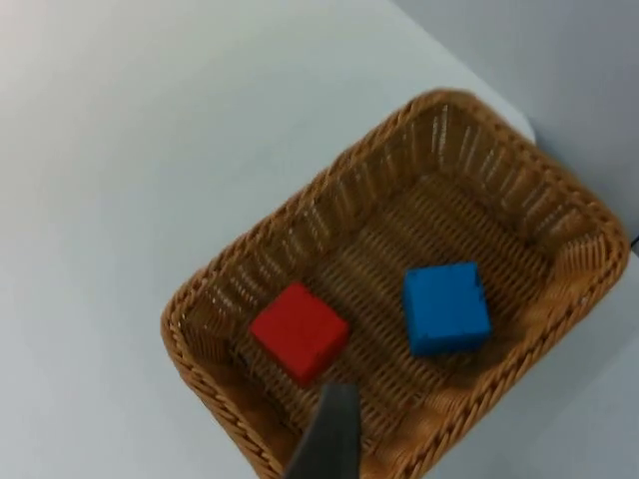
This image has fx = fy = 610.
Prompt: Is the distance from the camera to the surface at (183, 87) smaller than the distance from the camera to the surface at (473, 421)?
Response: no

